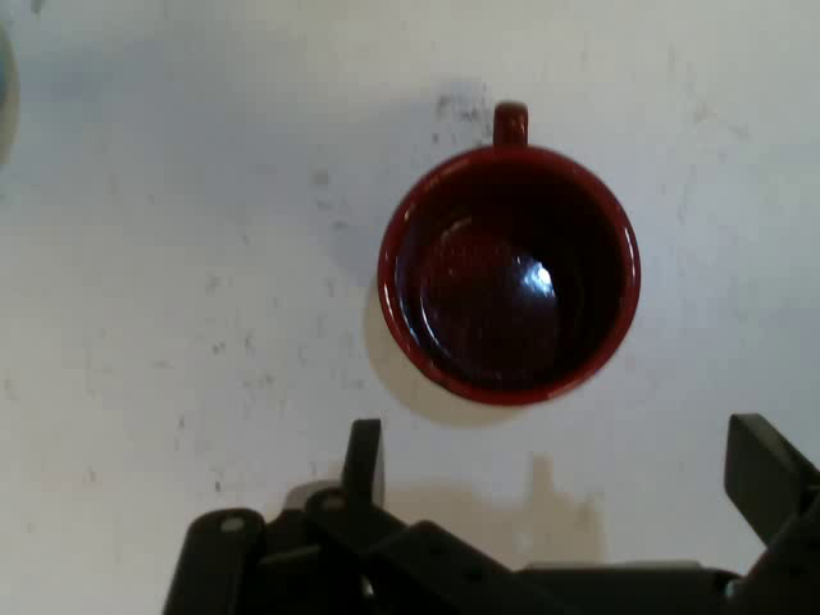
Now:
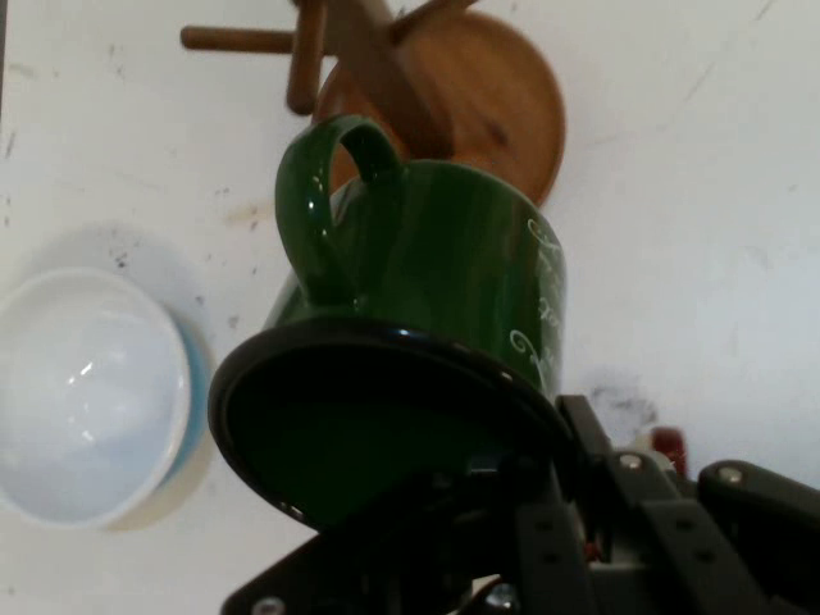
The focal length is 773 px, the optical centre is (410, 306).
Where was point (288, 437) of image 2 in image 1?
out of view
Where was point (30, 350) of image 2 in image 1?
out of view
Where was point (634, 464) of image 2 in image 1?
on the gripper
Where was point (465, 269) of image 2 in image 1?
out of view
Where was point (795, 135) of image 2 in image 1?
out of view
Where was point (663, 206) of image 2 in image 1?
out of view
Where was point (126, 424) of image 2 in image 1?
out of view
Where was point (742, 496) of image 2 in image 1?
moved
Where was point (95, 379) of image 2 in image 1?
out of view
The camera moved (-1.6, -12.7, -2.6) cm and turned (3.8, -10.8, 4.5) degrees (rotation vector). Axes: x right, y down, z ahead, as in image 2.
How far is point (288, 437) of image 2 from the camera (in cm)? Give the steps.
Match in image 1: out of view, so can't triangulate
Depth ~ 19.8 cm
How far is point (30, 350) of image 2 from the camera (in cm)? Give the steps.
Match in image 1: out of view, so can't triangulate
Depth ~ 47.0 cm
